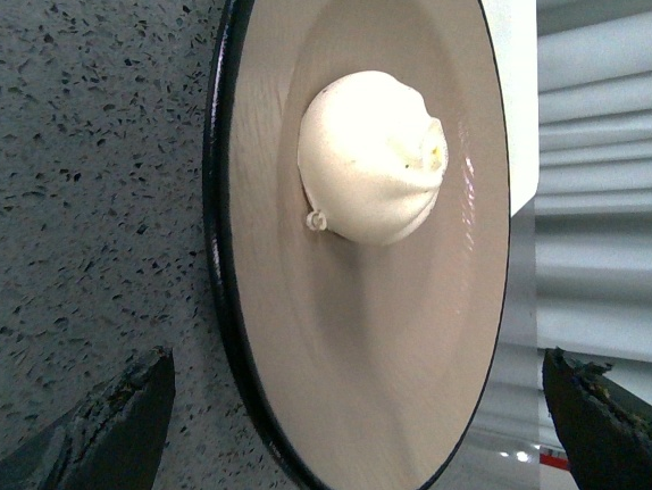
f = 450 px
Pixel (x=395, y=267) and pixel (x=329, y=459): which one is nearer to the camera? pixel (x=329, y=459)
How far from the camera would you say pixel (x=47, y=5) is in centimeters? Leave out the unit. 10.7
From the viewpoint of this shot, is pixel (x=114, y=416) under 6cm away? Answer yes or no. no
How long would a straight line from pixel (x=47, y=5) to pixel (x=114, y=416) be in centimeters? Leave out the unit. 9.8
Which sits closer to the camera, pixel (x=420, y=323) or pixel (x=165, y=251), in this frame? pixel (x=165, y=251)
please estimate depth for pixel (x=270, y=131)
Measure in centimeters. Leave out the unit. 11.2
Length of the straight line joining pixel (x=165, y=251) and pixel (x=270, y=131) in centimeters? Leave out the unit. 5.0
